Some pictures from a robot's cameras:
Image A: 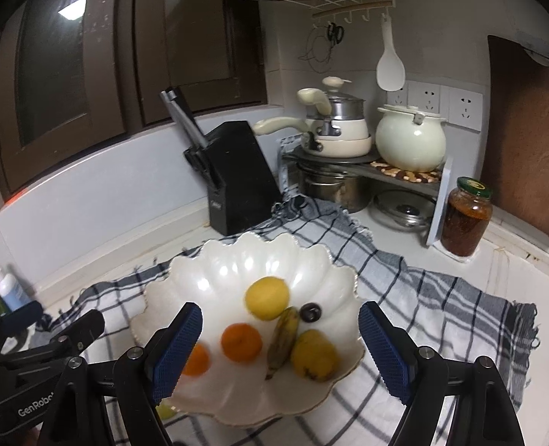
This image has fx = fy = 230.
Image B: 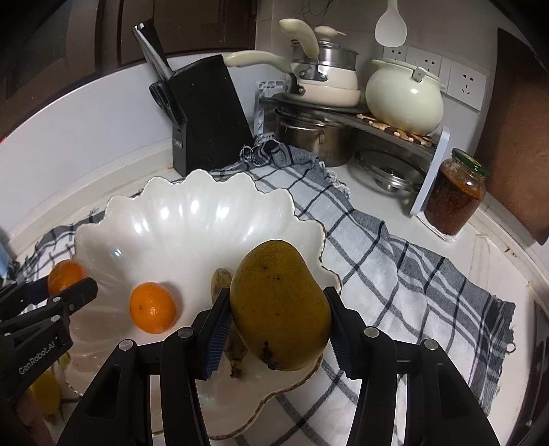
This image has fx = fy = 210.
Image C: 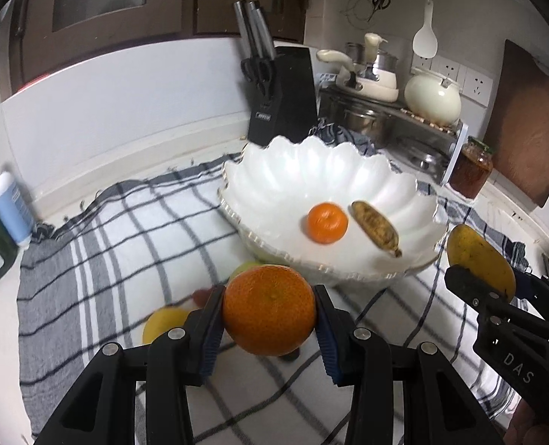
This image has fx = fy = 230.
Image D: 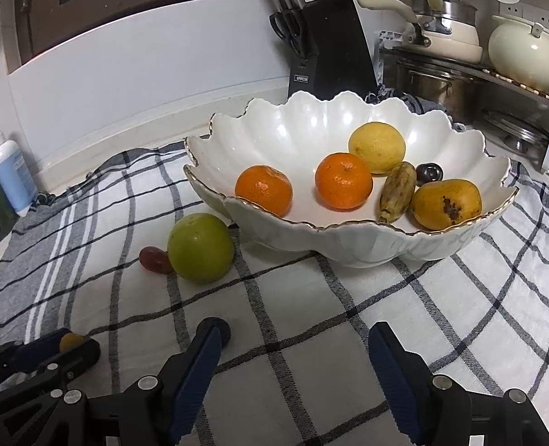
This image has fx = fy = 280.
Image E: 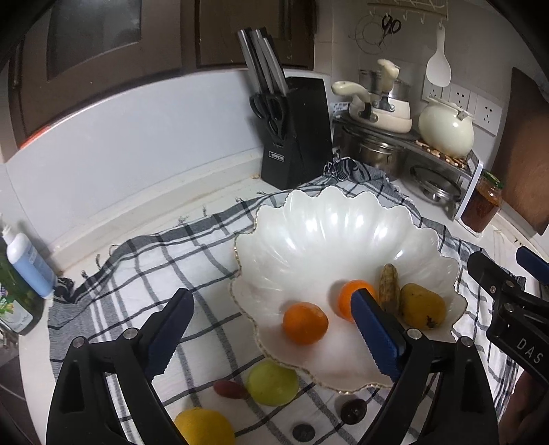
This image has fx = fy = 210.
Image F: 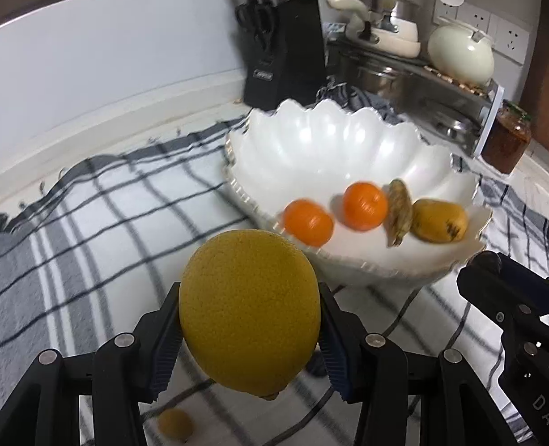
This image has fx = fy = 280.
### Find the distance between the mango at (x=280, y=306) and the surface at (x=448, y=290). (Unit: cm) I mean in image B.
27.2

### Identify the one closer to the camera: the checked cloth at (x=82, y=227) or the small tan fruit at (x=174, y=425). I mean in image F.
small tan fruit

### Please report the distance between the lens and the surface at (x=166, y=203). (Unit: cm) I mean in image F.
28.8

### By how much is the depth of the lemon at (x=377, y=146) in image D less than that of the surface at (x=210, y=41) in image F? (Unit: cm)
15.7

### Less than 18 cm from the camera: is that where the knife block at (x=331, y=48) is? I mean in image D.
no

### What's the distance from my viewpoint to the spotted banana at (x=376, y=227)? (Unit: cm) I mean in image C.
27.1

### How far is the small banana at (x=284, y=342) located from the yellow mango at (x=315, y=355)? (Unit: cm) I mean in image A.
4.7

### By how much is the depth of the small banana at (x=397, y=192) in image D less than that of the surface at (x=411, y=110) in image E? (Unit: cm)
25.0

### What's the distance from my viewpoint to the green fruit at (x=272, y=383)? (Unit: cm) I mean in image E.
14.6

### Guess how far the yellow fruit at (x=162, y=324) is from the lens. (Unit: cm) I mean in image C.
14.0

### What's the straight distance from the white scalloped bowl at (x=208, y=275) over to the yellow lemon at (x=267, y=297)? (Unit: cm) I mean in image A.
11.8

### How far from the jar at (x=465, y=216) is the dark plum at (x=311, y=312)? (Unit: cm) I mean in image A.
33.5

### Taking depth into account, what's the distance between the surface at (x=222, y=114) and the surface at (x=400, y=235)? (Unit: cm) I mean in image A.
49.6

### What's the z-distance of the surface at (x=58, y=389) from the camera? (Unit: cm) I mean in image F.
4.5

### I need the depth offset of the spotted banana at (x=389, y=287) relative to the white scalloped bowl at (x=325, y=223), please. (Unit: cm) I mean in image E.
-9.4

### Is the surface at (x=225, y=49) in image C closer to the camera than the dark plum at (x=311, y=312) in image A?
no

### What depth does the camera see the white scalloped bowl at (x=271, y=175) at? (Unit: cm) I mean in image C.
34.6

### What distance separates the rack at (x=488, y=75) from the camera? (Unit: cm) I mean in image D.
31.7

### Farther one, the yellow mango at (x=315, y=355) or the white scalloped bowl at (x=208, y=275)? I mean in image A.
white scalloped bowl

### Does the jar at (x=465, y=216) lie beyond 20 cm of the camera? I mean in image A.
yes

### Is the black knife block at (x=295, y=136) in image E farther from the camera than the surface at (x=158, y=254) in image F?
yes

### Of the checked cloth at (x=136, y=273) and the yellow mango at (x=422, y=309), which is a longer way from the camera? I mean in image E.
checked cloth

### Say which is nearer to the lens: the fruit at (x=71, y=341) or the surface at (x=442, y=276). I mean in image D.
fruit at (x=71, y=341)

